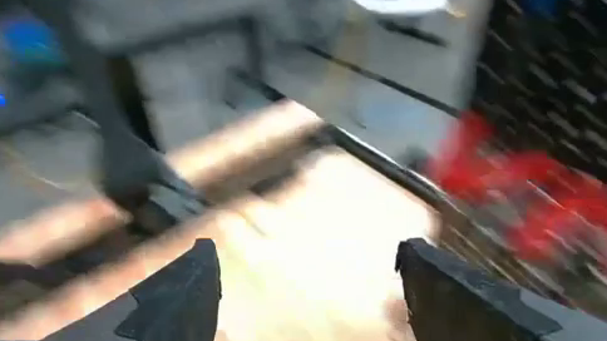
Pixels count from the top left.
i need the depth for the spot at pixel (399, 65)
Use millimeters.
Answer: 2759 mm
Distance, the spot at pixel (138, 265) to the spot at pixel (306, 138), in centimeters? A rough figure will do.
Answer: 38 cm
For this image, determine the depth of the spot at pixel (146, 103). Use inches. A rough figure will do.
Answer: 35 in
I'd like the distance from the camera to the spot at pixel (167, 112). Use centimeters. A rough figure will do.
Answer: 245 cm
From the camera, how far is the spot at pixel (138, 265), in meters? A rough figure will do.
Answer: 0.57 m
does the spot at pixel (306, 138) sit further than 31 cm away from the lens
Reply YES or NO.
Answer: YES
